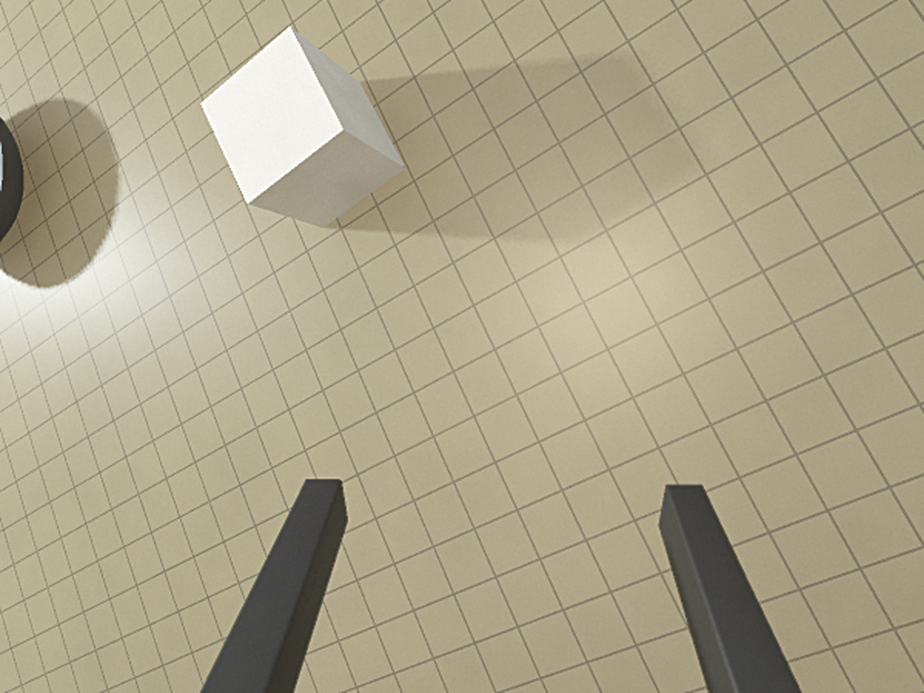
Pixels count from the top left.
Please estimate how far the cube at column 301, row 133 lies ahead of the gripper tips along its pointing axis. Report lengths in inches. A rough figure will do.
around 6 inches
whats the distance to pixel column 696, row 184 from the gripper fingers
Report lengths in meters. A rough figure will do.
around 0.17 meters
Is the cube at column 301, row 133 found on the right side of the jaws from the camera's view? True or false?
false
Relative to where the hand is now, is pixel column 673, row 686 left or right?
right
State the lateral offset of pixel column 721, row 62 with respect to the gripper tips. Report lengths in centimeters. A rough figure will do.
right by 9 centimeters
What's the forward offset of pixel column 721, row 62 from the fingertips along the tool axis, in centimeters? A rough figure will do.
around 17 centimeters
